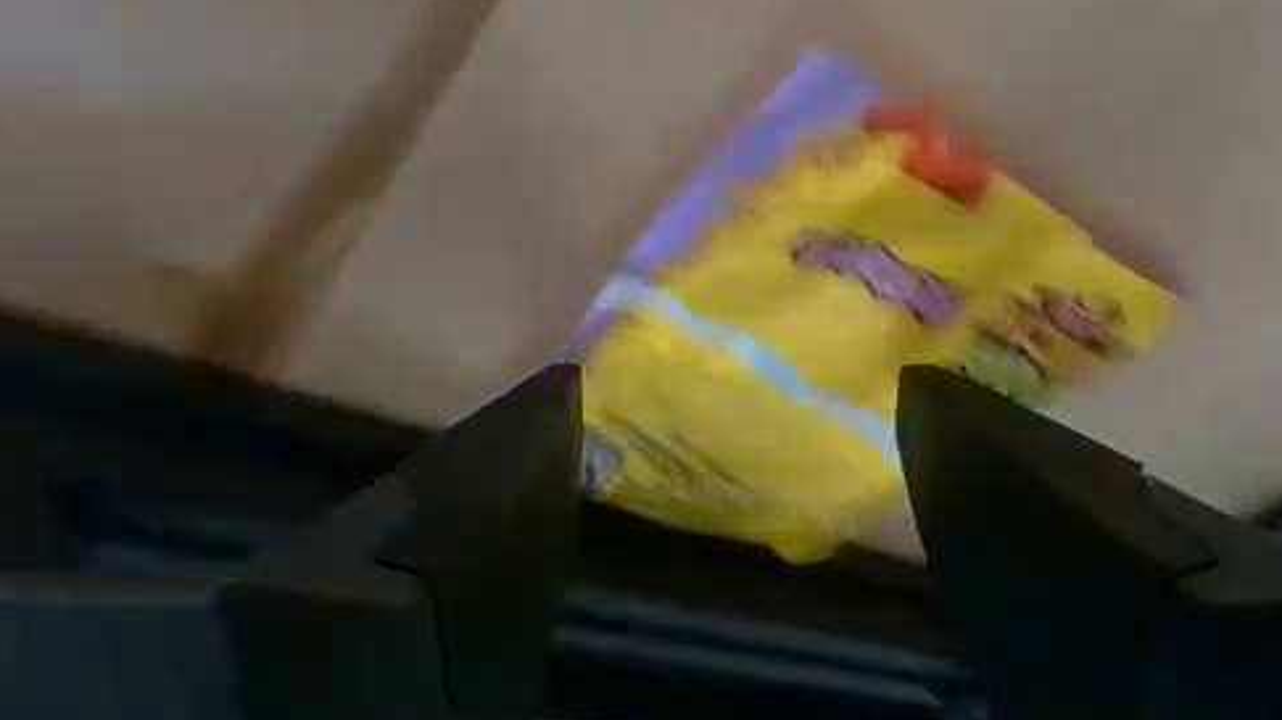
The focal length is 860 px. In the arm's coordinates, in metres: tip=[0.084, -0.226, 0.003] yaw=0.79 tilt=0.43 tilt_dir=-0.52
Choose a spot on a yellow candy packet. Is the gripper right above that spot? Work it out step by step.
Yellow candy packet: at (866, 346)
Going straight down, the gripper lands at: (734, 314)
Offset right in the picture ≈ 0.020 m
Offset up in the picture ≈ -0.008 m
Picture right, in the arm's axes = (cos(yaw), sin(yaw)) = (cos(0.79), sin(0.79)) = (0.704, 0.710)
Picture up, in the arm's axes = (-sin(yaw), cos(yaw)) = (-0.710, 0.704)
Move = offset right × picture right + offset up × picture up = 0.020 × (0.704, 0.710) + (-0.008) × (-0.710, 0.704) = (0.020, 0.009) m
New position = tip + move = (0.084, -0.226) + (0.020, 0.009) = (0.104, -0.217) m
Distance to move = √(0.020² + 0.009²) = 0.022 m
Lined up (within 0.02 m)? 0.022 ≥ 0.02, so no
